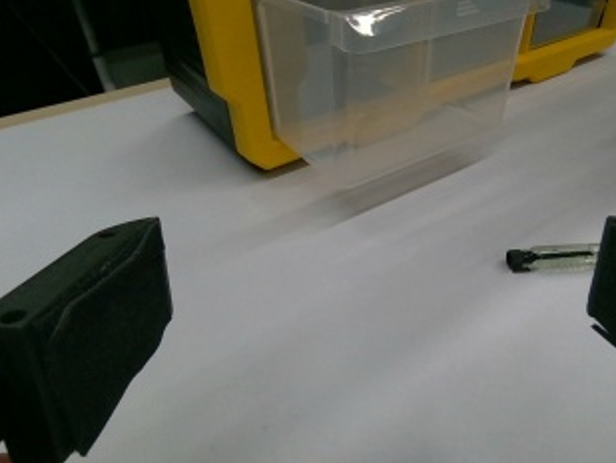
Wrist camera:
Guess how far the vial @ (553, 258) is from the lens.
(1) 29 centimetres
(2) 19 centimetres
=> 2
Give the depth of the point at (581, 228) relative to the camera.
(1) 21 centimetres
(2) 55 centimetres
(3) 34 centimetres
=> 1
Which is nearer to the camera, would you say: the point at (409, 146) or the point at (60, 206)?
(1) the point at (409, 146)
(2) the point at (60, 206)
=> 1
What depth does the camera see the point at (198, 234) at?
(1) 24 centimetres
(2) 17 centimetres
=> 1
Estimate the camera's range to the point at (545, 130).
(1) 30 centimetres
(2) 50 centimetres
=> 1
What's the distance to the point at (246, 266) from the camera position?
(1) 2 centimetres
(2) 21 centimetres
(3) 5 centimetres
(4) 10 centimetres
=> 2
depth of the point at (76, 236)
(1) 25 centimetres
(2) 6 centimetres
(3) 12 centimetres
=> 1
